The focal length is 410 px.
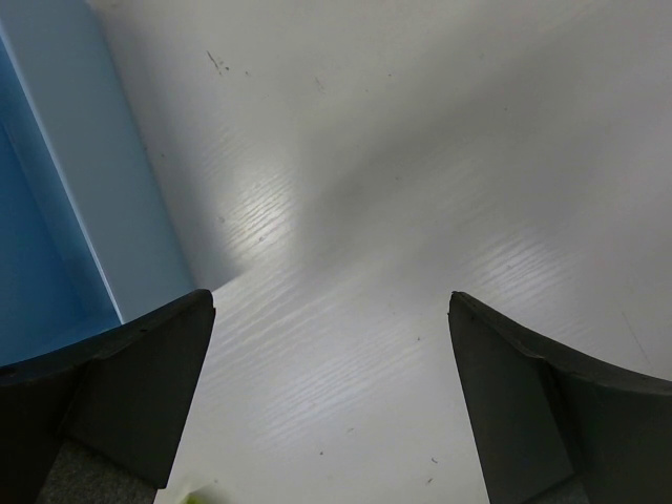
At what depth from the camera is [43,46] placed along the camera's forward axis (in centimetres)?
16.4

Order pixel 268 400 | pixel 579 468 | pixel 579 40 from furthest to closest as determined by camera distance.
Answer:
1. pixel 268 400
2. pixel 579 40
3. pixel 579 468

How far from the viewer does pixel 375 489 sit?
0.880 ft

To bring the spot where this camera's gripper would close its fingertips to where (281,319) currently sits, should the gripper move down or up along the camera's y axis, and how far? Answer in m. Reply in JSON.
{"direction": "down", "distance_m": 0.023}

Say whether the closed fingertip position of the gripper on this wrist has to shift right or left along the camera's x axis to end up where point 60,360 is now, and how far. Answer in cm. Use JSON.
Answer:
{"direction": "left", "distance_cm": 5.2}

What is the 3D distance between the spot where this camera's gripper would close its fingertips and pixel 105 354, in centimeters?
7.7

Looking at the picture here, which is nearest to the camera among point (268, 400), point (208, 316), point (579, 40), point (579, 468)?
point (579, 468)

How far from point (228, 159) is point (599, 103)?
0.643ft

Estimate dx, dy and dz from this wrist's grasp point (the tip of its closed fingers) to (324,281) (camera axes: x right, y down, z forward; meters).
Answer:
(-0.006, 0.000, 0.088)

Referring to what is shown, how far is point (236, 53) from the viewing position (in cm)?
21.1

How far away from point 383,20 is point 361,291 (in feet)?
0.47

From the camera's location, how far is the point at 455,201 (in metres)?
0.22

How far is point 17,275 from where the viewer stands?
20.4 cm

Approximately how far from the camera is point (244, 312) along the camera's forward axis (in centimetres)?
24.3

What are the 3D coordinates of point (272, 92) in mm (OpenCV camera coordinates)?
(-38, -81, 214)

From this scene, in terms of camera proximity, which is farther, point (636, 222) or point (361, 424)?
point (361, 424)

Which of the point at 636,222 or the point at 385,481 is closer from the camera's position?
the point at 636,222

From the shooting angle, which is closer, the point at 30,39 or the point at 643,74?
the point at 30,39

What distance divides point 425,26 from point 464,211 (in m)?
0.10

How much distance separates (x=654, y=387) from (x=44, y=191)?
0.908ft

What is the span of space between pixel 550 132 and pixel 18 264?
281 millimetres

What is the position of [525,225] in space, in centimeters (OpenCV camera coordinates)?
(9.9, -1.3, 22.5)

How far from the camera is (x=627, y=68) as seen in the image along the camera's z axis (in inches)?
8.07

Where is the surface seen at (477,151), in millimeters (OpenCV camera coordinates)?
(70, -51, 217)

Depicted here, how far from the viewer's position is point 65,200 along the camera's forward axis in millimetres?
228

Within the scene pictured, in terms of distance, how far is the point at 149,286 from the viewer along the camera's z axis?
7.68 inches

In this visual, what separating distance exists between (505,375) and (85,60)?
219 millimetres
